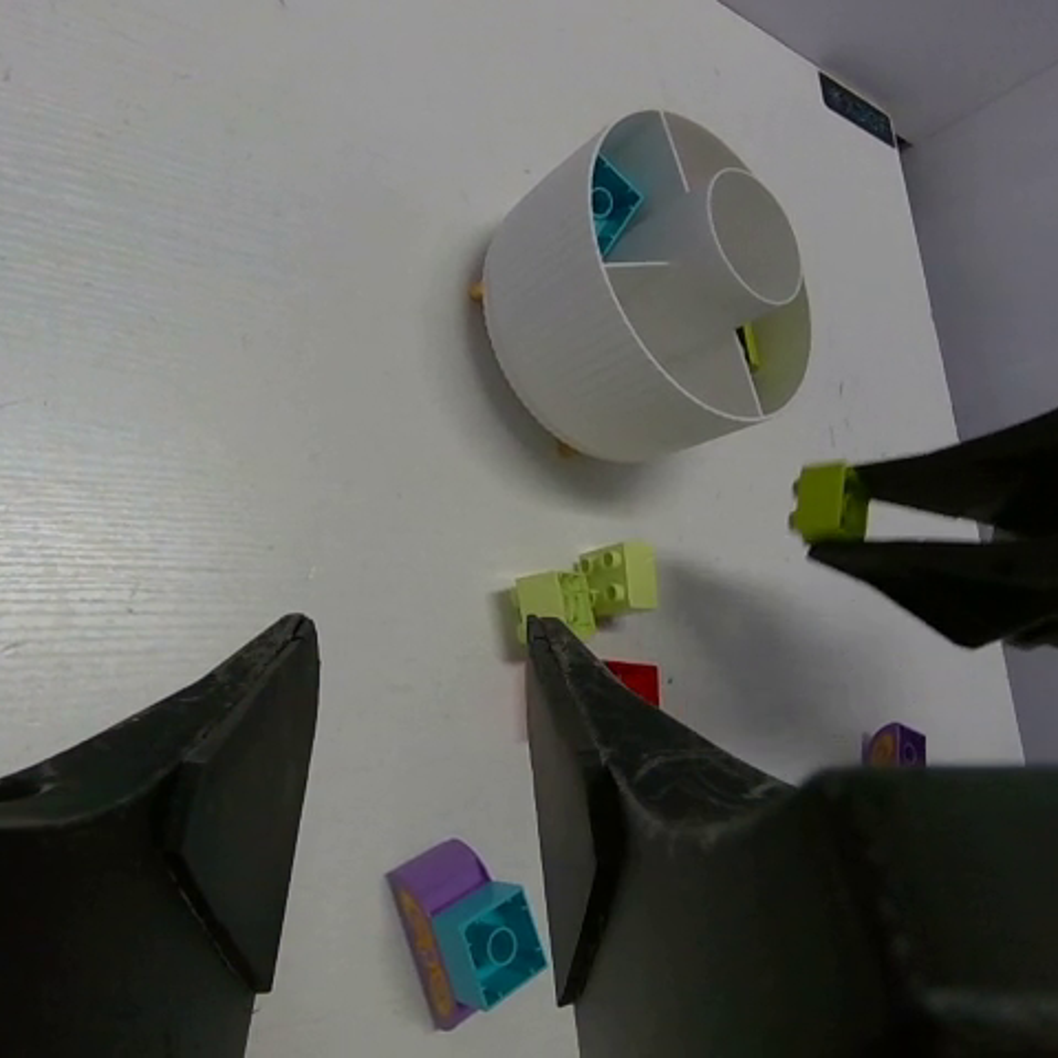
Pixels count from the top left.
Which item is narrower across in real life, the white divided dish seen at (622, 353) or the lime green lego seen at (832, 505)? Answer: the lime green lego
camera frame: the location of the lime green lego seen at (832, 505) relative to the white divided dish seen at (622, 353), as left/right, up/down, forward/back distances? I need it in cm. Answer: right by 9.6 centimetres, down by 6.0 centimetres and forward by 2.5 centimetres
